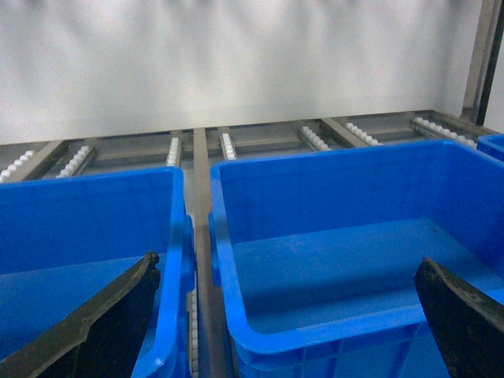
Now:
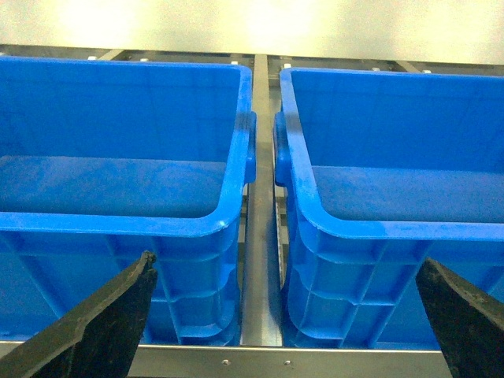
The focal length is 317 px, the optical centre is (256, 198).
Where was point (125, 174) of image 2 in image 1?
[72, 282]
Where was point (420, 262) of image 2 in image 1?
[339, 354]
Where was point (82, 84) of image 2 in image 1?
[18, 205]
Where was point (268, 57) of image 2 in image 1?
[206, 129]
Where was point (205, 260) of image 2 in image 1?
out of view
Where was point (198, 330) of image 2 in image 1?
out of view
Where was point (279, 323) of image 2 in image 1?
out of view
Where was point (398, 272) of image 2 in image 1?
[324, 366]
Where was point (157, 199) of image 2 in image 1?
hidden
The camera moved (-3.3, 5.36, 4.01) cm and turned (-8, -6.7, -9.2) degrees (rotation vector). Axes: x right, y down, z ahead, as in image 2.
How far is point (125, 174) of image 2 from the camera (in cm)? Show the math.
In image 1: (72, 282)
Lens distortion: small
With the camera's turn undone = (72, 282) rotated by (8, 6.7, 9.2) degrees = (115, 208)
Shift in y = 208 - 174 = 34 px
Pixels from centre = 208 - 198 = 10 px
Depth = (focal length * move down - pixels from centre * move ahead) / shift = (317 * 5.36 - 10 * 4.01) / 34 = (1699.12 - 40.1) / 34 = 1659.02 / 34 = 48.8 cm
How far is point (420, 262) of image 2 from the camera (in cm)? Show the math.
In image 1: (339, 354)
Lens distortion: small
With the camera's turn undone = (339, 354) rotated by (8, 6.7, 9.2) degrees = (351, 320)
Shift in x = 351 - 420 = -69 px
Pixels from centre = 351 - 256 = 95 px
Depth = (focal length * move right - pixels from centre * move ahead) / shift = (317 * (-3.3) - 95 * 4.01) / (-69) = (-1046.1 - 380.95) / (-69) = -1427.05 / (-69) = 20.7 cm
